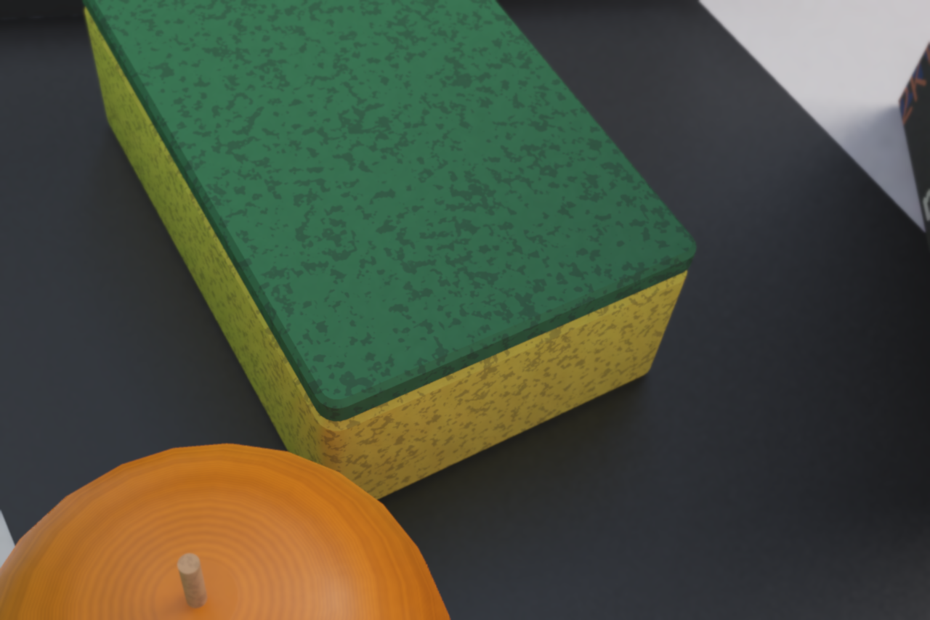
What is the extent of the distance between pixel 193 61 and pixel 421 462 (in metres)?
0.087

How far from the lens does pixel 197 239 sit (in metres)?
0.228

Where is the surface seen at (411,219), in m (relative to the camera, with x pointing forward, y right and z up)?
(0.211, -0.009, 0.016)

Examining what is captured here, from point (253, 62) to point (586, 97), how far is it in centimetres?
9.2

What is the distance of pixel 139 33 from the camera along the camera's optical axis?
0.762 ft

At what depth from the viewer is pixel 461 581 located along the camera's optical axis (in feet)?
0.711

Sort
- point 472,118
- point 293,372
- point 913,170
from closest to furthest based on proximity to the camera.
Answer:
point 293,372, point 472,118, point 913,170

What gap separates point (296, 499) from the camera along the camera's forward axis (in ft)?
0.524

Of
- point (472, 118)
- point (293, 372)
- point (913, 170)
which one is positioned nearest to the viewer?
point (293, 372)

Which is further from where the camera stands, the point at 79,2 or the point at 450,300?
the point at 79,2

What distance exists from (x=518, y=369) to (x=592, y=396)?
3.2 centimetres

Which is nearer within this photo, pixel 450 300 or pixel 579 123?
pixel 450 300

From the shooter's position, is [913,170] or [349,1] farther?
[913,170]

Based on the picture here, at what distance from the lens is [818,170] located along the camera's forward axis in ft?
0.931

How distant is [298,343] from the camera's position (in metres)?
0.194

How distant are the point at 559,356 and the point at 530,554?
37mm

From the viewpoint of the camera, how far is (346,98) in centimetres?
22.7

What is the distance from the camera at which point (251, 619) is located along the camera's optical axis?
14.6 centimetres

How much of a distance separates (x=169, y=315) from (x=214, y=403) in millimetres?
23

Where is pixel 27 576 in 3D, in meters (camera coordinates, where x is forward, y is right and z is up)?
(0.153, -0.055, -0.033)

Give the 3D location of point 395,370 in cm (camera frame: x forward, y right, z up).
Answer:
(19.3, -1.1, -1.0)

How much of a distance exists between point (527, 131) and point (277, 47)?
5.1cm

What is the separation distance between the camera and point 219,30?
235 millimetres
